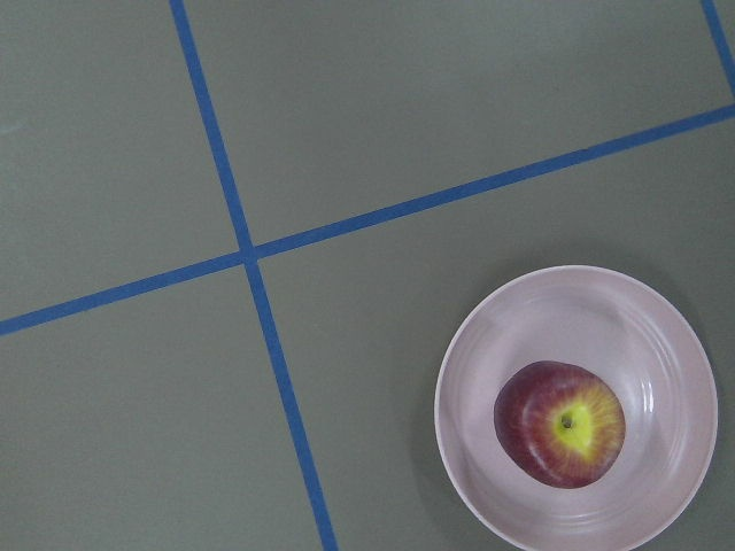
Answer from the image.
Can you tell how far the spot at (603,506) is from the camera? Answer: 37.7 cm
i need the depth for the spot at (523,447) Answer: 32.6 cm
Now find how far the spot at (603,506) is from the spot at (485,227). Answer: 21.7 cm
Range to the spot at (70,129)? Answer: 40.0 cm
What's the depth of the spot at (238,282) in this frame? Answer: 39.5 cm
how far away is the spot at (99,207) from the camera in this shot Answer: 39.6 cm
